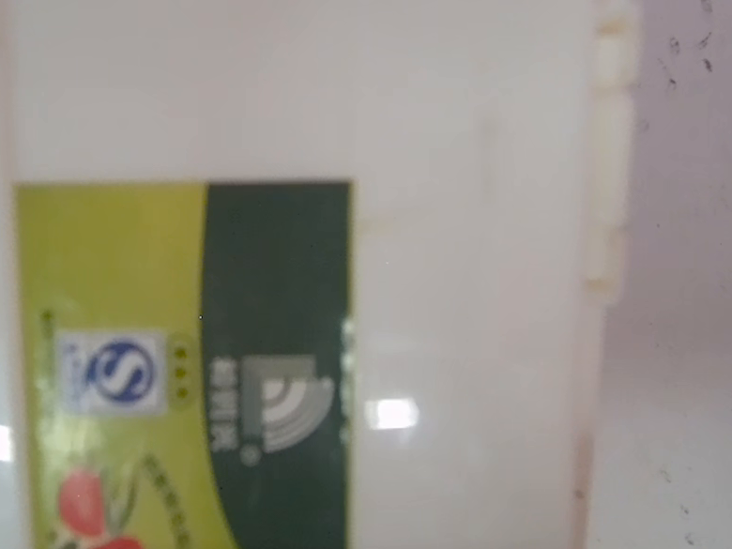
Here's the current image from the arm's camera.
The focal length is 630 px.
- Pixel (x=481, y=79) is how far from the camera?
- 64 mm.
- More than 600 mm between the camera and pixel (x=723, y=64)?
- Nope.
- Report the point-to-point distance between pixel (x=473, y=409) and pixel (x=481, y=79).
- 31 mm.
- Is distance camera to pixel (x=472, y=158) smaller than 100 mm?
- Yep.
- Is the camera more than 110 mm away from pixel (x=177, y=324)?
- Nope.
